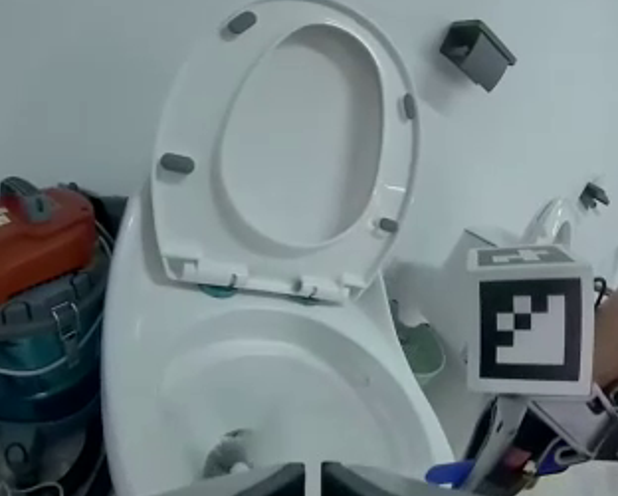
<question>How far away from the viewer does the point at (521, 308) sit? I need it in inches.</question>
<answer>5.0</answer>
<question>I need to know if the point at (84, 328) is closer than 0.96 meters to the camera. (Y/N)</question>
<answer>Y.</answer>
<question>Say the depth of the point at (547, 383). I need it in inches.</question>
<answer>4.4</answer>
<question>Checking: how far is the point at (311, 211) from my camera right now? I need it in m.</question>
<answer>0.454</answer>
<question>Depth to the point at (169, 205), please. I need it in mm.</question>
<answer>347</answer>
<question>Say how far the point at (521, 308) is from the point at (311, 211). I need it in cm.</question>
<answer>35.1</answer>
